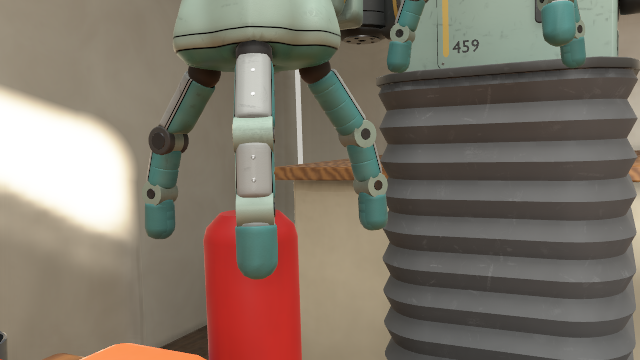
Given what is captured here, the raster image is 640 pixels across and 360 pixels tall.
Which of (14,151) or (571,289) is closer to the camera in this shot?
(571,289)

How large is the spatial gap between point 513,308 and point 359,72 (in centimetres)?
314.2

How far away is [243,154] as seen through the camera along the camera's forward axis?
252 millimetres

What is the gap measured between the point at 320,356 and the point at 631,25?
230.5 cm

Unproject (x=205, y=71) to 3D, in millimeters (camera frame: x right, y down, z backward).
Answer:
(-66, -63, -336)

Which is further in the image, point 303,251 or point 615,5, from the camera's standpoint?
point 303,251

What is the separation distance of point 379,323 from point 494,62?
69.66 inches

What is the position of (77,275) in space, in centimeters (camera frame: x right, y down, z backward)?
(-103.3, 40.7, -246.6)

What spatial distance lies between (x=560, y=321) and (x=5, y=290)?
2118 mm

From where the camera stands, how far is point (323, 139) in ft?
12.66

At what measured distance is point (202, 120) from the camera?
321.2 cm

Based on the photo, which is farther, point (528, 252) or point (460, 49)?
point (460, 49)

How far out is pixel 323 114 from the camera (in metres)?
3.85

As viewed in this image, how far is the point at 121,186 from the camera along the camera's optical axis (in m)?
2.68

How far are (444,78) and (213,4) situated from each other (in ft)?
1.47

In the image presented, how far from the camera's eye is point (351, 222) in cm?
238.4

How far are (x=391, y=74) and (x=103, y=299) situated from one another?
7.376 feet

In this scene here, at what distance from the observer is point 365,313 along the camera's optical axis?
238.8cm

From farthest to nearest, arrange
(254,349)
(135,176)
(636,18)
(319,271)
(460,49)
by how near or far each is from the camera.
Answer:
(636,18) > (135,176) > (319,271) > (460,49) > (254,349)

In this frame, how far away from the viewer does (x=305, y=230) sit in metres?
2.48

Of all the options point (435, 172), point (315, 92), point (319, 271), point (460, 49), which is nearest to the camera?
point (315, 92)

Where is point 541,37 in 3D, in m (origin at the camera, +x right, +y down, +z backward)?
(0.279, -0.179, -0.728)

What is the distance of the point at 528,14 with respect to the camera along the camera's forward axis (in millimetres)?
733
